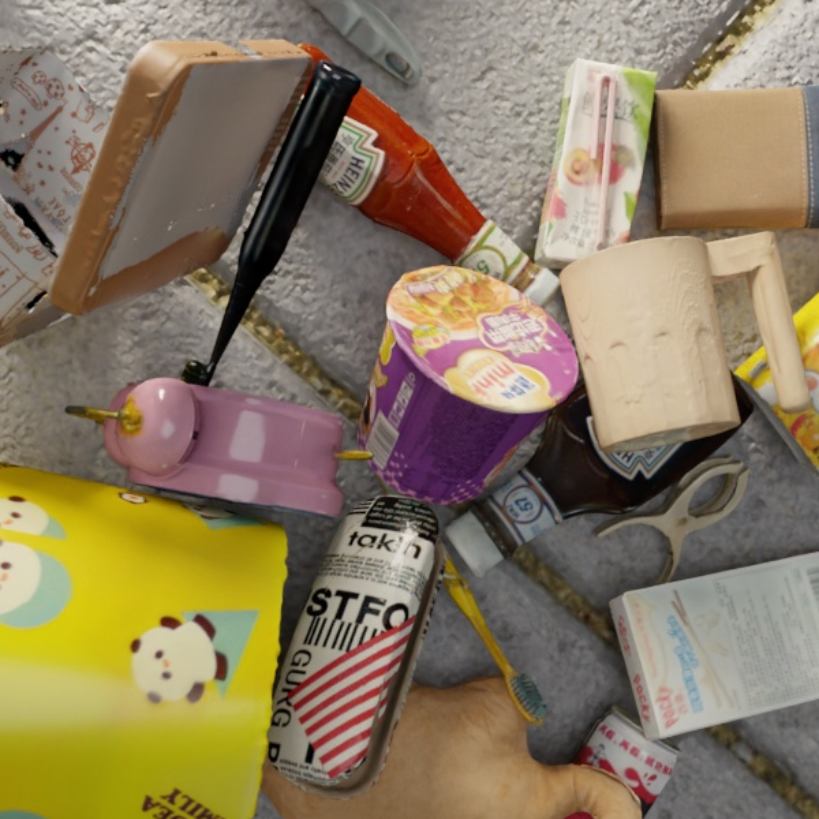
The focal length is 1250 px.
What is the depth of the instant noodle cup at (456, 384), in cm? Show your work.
Edge pixels: (456, 266), (456, 504)
Real size ≈ 13.4 cm
Size in pixels = 504 - 266 = 238 px
Distance from the camera = focal length · real size / size in pixels = 1250 · 13.4 / 238 = 70.4 cm
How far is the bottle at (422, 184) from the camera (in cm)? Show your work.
Edge pixels: (342, 123), (544, 304)
Real size ≈ 15.8 cm
Size in pixels = √((544 - 342)² + (304 - 123)²) = 271 px
Distance from the camera = focal length · real size / size in pixels = 1250 · 15.8 / 271 = 72.9 cm
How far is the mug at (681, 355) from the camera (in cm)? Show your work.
Edge pixels: (578, 359), (793, 312)
Real size ≈ 12.2 cm
Size in pixels = √((793 - 578)² + (359 - 312)²) = 220 px
Distance from the camera = focal length · real size / size in pixels = 1250 · 12.2 / 220 = 69.3 cm
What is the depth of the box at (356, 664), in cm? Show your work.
Edge pixels: (413, 499), (308, 790)
Real size ≈ 16.8 cm
Size in pixels = √((413 - 308)² + (790 - 499)²) = 309 px
Distance from the camera = focal length · real size / size in pixels = 1250 · 16.8 / 309 = 68.0 cm
